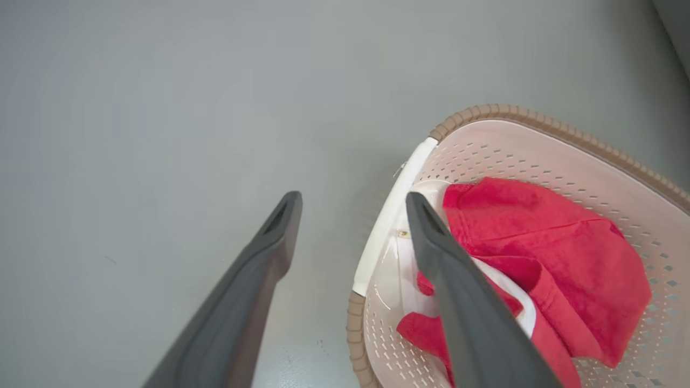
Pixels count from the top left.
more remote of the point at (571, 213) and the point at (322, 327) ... the point at (322, 327)
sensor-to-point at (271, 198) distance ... 11.7 inches
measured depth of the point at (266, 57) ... 12.9 inches
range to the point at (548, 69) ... 13.8 inches
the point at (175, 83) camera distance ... 12.3 inches
